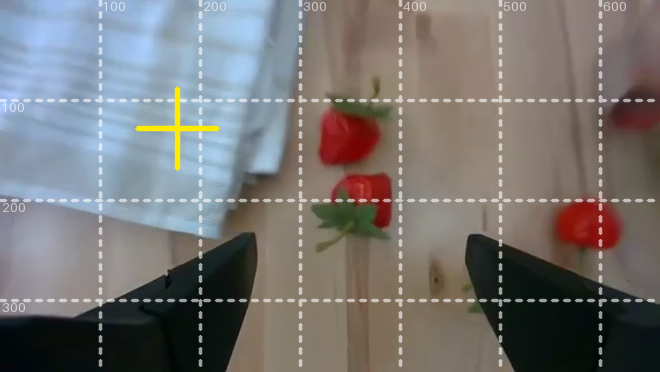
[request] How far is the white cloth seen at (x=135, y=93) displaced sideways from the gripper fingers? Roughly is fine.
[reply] For the white cloth seen at (x=135, y=93): 130 millimetres left.
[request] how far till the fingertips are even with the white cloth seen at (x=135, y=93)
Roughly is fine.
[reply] 113 millimetres or so.
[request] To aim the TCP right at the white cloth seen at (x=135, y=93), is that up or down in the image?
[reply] Direction: up.
